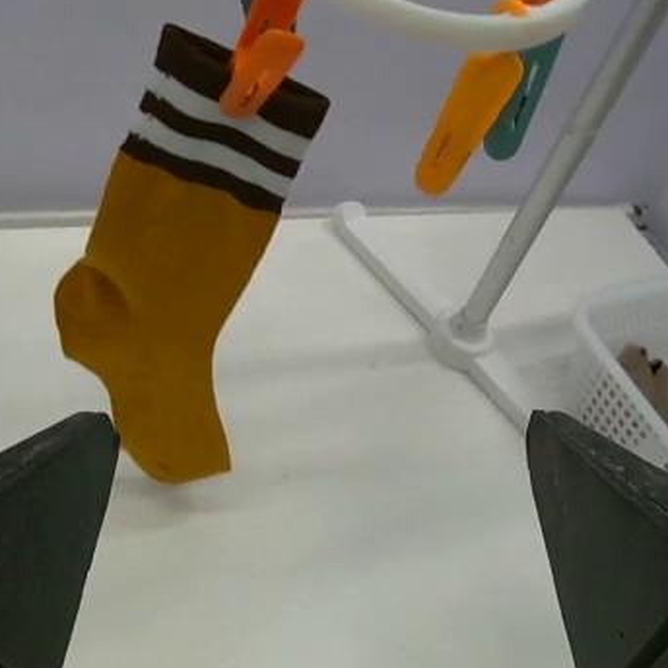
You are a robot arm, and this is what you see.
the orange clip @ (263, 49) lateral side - left
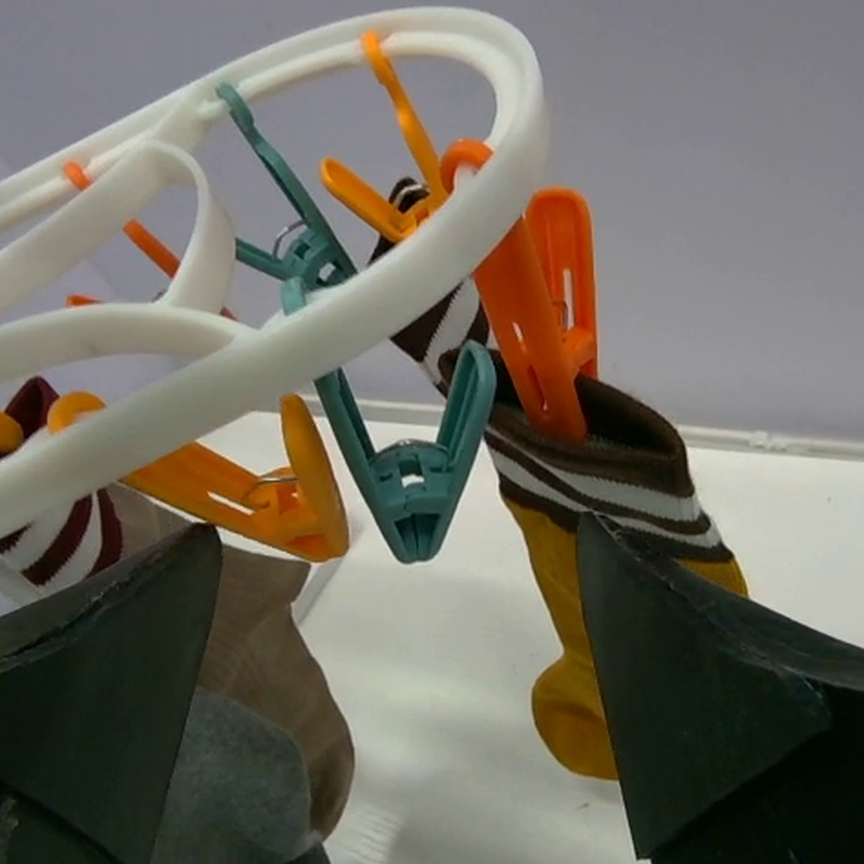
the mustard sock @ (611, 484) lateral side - right
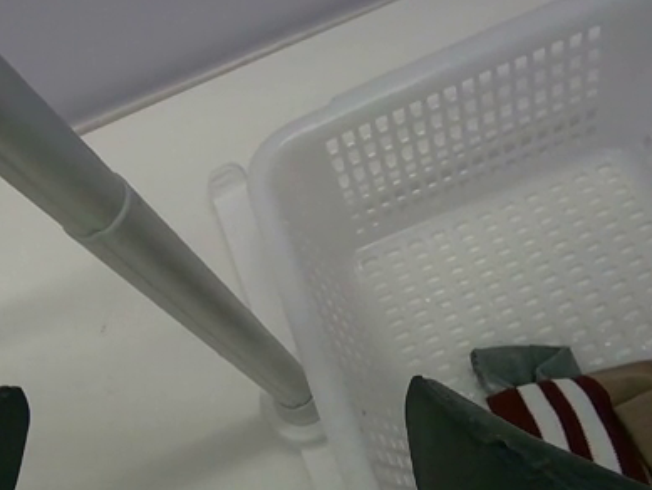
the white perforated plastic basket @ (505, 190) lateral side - right
